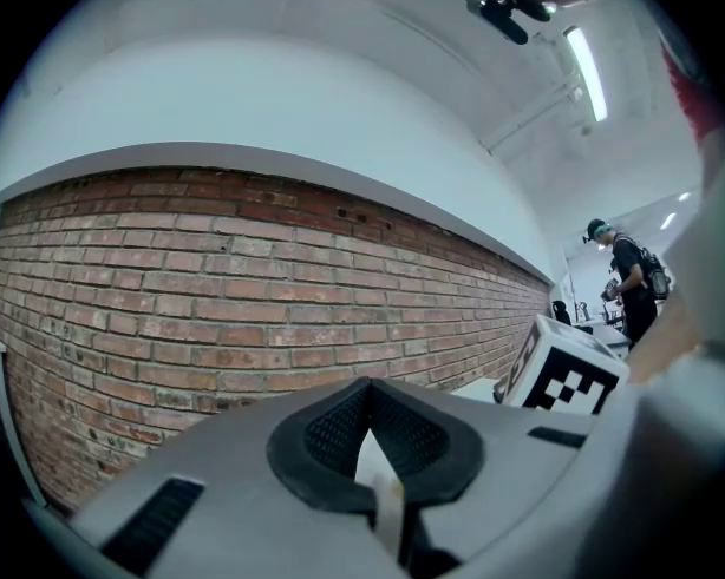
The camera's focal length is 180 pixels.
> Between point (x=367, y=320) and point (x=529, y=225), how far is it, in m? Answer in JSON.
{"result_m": 2.299}
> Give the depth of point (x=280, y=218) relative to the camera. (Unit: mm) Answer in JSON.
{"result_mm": 506}
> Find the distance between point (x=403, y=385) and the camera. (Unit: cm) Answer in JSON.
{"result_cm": 9.9}
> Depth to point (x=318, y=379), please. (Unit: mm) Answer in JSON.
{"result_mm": 456}
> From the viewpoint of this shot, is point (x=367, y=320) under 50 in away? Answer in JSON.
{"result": true}
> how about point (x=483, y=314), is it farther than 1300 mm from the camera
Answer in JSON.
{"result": false}
